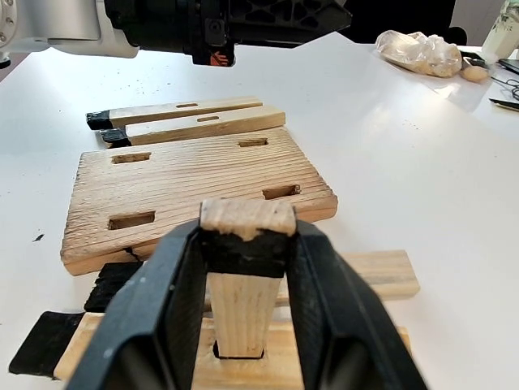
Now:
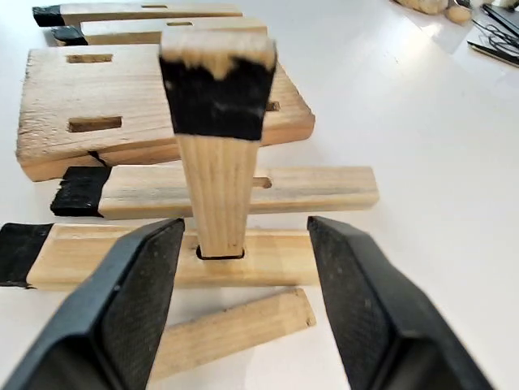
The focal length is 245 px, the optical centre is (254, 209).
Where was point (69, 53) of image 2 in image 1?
[114, 154]
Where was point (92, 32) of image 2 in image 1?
[135, 133]
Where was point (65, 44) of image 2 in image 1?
[111, 145]
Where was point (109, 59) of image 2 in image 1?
[148, 157]
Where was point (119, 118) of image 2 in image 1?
[153, 212]
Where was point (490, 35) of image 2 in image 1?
[512, 89]
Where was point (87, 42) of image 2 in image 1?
[130, 142]
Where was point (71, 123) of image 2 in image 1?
[111, 220]
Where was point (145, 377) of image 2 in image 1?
on the gripper
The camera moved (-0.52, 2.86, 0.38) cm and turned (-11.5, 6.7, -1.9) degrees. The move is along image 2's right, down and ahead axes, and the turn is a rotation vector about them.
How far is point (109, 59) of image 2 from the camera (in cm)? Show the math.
In image 1: (148, 157)
Lens distortion: small
Without the rotation = (148, 157) rotated by (11.5, -6.7, 1.9) degrees = (106, 93)
Parallax in y = 93 − 59 = 34 px
Pixels from centre = 93 − 209 = -116 px
Depth = (focal length × move down − pixels from centre × move ahead) ÷ parallax = (245 × 2.86 − (-116) × 0.38) ÷ 34 = (700.7 − (-44.08)) ÷ 34 = 744.78 ÷ 34 = 21.9 cm
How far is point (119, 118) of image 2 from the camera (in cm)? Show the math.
In image 1: (153, 212)
Lens distortion: small
Without the rotation = (153, 212) rotated by (11.5, -6.7, 1.9) degrees = (116, 157)
Parallax in y = 157 − 118 = 39 px
Pixels from centre = 157 − 209 = -52 px
Depth = (focal length × move down − pixels from centre × move ahead) ÷ parallax = (245 × 2.86 − (-52) × 0.38) ÷ 39 = (700.7 − (-19.76)) ÷ 39 = 720.46 ÷ 39 = 18.5 cm
